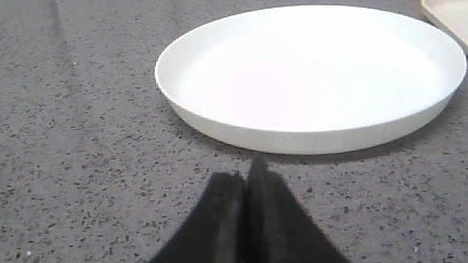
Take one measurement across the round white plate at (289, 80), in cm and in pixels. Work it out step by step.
Actual size ≈ 17.0 cm
Opposite edges: (156, 79), (462, 79)
Size in the image = 462 - 156 = 306 px
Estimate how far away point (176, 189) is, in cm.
25.0
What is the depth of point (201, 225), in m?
0.094
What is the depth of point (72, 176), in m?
0.266
